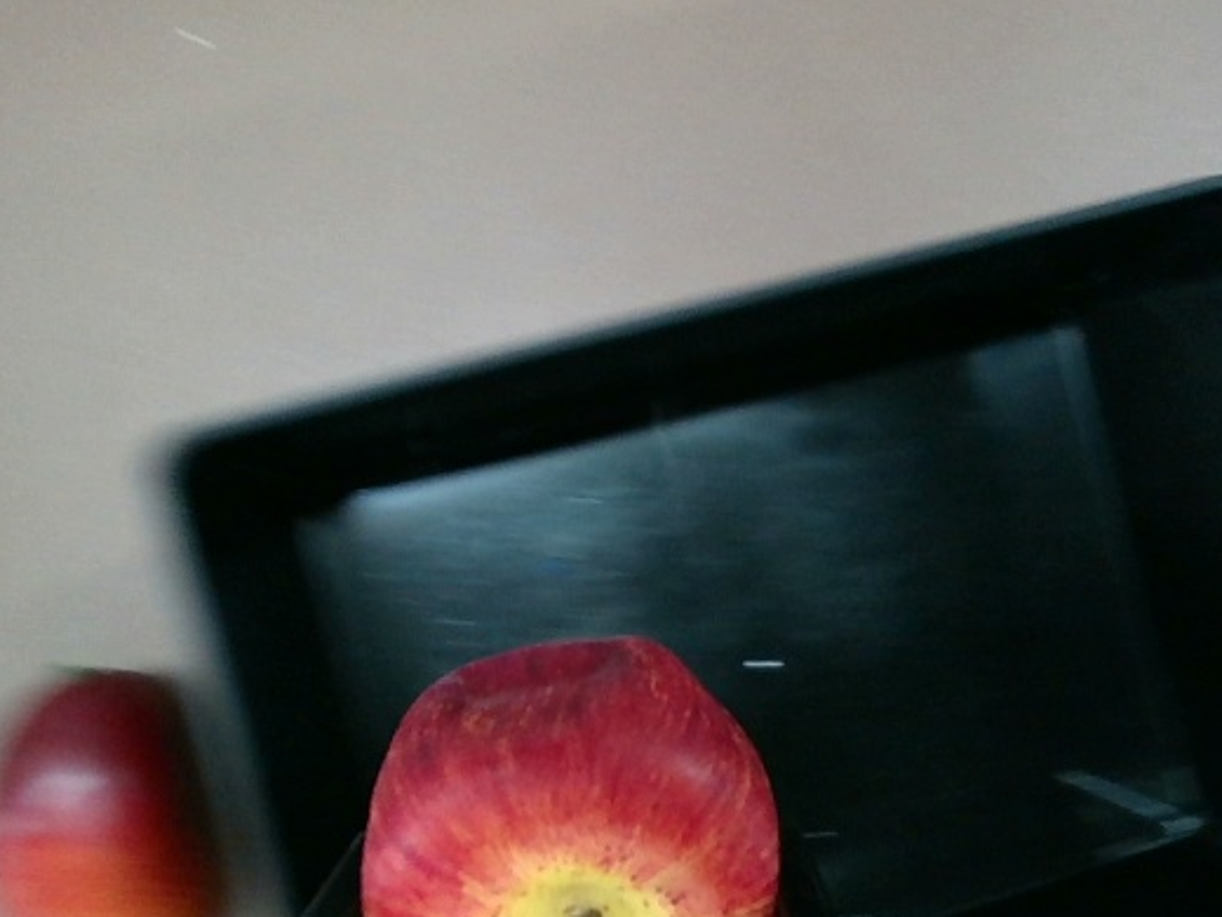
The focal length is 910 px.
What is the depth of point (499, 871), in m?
0.125
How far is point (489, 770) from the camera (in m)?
0.128
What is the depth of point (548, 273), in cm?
33.8
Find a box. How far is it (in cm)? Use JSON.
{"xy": [974, 513], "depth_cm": 35.0}
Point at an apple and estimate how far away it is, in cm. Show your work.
Pixel: (572, 845)
Endpoints: (363, 858), (776, 858)
Size in the image = 776 - 363 = 413 px
True size: about 6.0 cm
Depth = focal length * true size / size in the image = 910 * 6.0 / 413 = 13.2 cm
